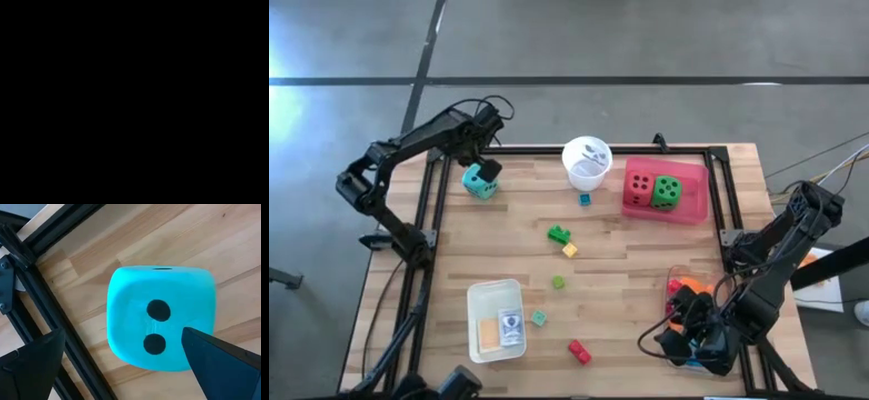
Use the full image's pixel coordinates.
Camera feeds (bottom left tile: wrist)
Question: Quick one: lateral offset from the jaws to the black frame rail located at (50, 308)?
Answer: Should be 8.8 centimeters to the left.

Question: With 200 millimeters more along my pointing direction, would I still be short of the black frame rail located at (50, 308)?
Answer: no

